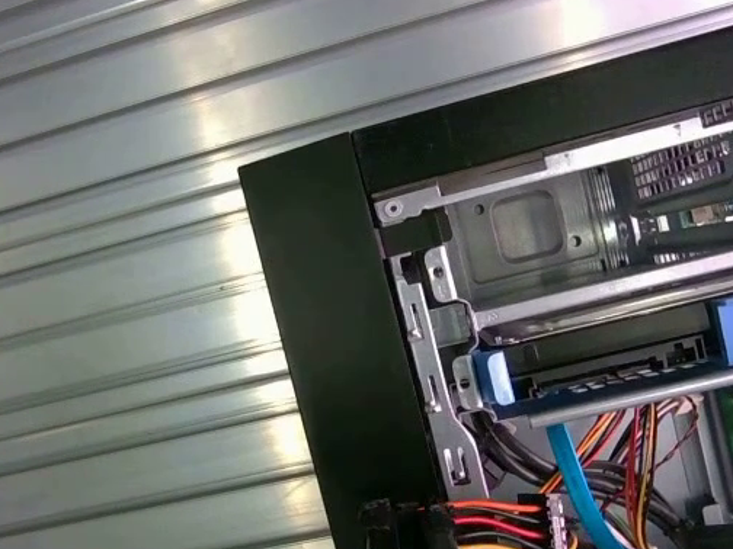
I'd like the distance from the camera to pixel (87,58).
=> Approx. 357 millimeters
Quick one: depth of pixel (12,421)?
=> Approx. 365 millimeters
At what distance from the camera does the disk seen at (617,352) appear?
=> Approx. 185 millimeters
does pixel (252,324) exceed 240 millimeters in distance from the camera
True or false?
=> True
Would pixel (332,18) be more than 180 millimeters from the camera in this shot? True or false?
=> True
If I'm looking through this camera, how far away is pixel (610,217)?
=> Approx. 328 millimeters
